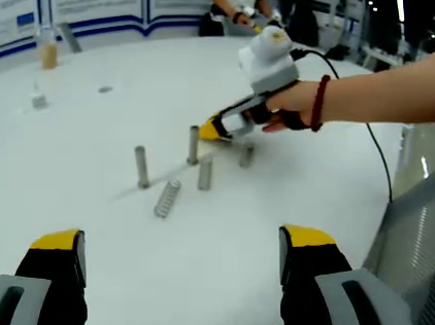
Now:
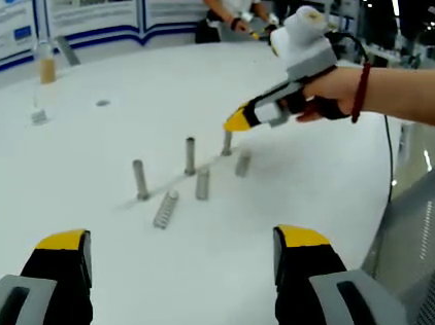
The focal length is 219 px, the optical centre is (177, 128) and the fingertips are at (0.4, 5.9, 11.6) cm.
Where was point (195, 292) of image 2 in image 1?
[195, 286]
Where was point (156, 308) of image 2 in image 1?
[154, 301]
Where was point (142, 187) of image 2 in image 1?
[144, 175]
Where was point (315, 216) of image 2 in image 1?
[318, 213]
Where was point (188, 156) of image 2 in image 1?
[191, 145]
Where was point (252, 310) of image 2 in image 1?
[252, 304]
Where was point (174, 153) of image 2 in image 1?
[177, 141]
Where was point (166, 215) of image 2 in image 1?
[167, 204]
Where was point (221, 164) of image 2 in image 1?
[224, 154]
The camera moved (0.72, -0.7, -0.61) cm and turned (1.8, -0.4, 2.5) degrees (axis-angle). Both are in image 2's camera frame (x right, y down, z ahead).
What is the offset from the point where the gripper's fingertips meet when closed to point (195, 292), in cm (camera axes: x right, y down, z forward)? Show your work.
In image 1: (195, 286)
Lens distortion: too large to triangulate
Depth ≈ 16.2 cm
Right of the camera ≈ 1.6 cm
Down from the camera ≈ 15.3 cm
Offset = (right, down, depth) - fingertips = (1.6, 15.3, 16.2) - (0.4, 5.9, 11.6) = (1.2, 9.4, 4.6) cm
Between the fingers? no
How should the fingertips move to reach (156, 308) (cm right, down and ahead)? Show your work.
In image 1: (154, 301)
Lens distortion: too large to triangulate
Depth ≈ 14.9 cm
Right of the camera ≈ -2.0 cm
Down from the camera ≈ 16.3 cm
Offset = (right, down, depth) - fingertips = (-2.0, 16.3, 14.9) - (0.4, 5.9, 11.6) = (-2.4, 10.4, 3.3) cm
Between the fingers? no
